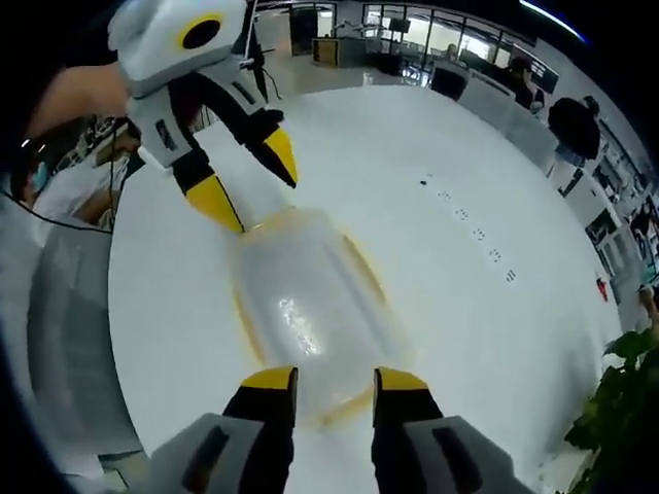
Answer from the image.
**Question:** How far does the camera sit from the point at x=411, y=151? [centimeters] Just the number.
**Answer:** 37.1

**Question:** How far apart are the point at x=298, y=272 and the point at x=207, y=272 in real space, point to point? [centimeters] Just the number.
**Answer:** 12.3

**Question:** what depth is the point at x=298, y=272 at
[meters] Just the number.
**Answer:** 0.252

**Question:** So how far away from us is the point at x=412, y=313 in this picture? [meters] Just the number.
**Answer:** 0.230

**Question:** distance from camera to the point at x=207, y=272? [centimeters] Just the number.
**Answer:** 25.1

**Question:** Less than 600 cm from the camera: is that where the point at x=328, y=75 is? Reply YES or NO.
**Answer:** YES

